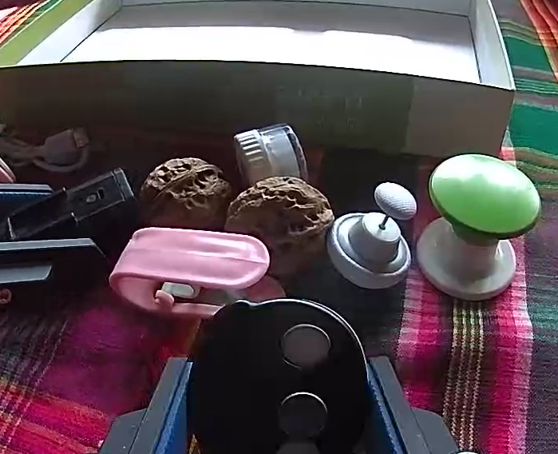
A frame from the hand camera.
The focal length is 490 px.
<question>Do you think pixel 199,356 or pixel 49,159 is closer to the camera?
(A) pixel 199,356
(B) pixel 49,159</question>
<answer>A</answer>
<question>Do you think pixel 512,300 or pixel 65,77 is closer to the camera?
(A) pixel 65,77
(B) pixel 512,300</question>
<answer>B</answer>
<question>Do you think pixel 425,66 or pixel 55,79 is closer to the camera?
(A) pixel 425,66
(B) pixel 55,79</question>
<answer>B</answer>
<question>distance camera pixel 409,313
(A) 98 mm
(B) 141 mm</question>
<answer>B</answer>
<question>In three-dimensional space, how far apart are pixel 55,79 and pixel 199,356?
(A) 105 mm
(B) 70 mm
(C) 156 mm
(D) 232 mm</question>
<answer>C</answer>
